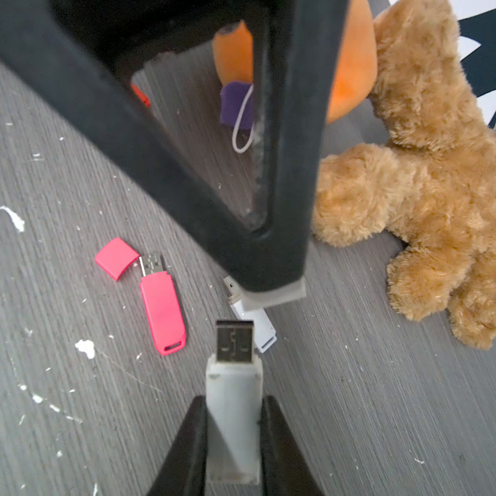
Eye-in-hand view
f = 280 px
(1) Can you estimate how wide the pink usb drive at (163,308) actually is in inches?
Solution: 0.7 inches
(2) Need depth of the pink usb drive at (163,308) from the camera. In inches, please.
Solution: 6.3 inches
